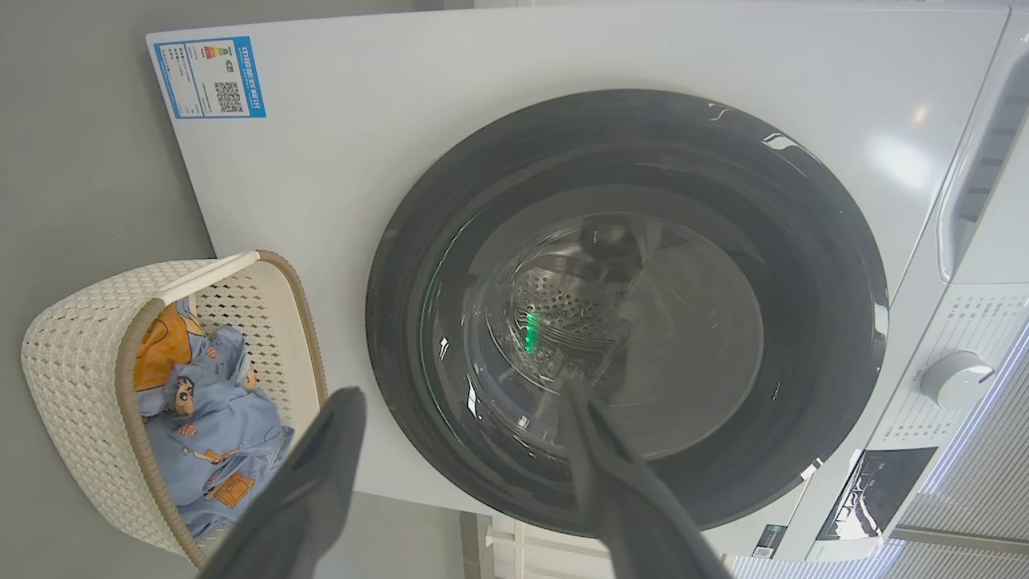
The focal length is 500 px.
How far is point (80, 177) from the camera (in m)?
0.42
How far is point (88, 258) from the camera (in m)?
0.43
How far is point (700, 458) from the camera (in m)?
0.50
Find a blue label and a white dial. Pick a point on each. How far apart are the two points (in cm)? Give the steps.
Blue label: pixel (210, 76), depth ≈ 44.1 cm
White dial: pixel (954, 375), depth ≈ 40.4 cm
Difference in the image plane ≈ 69.2 cm
Depth difference = 44.1 − 40.4 = 3.7 cm
Straight-line distance = √(difference in the image plane² + depth difference²) = √(69.2² + 3.7²) = 69.3 cm
